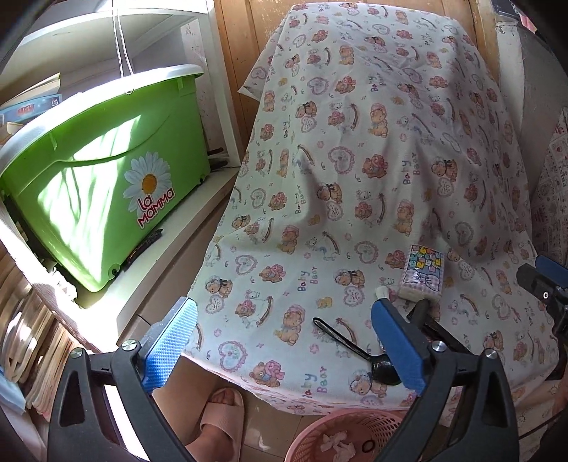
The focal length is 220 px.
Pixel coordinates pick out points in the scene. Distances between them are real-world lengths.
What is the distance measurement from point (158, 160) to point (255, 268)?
0.257 meters

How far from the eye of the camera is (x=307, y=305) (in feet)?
0.782

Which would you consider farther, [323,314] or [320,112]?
[320,112]

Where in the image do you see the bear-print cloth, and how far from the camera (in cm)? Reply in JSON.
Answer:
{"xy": [337, 220], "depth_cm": 29.7}

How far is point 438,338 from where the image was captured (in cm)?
17.1

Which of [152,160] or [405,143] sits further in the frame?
[152,160]

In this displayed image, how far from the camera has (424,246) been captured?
0.775 ft

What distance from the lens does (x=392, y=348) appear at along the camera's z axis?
0.079 meters

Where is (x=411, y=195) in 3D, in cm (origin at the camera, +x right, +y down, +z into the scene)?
(16.2, -5.3, 23.6)

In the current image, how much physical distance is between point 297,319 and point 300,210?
0.483 feet

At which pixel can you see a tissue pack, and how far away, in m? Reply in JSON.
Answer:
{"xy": [424, 275], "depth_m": 0.206}

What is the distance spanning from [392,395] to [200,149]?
0.537 m

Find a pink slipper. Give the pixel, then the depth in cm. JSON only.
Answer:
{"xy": [217, 416], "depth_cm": 39.2}

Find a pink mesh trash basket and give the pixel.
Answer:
(358, 437)

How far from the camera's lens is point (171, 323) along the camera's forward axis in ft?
0.269

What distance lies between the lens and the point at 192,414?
0.377m

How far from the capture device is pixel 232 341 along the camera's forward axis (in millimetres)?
214

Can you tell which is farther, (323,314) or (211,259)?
(211,259)

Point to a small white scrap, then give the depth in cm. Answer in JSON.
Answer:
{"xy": [382, 292], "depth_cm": 22.4}

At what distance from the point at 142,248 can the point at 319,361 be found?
324mm

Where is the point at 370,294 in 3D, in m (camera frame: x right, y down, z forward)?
(0.103, 0.067, 0.235)

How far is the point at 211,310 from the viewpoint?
248mm

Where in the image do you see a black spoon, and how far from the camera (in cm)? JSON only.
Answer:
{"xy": [358, 352], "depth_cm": 18.4}
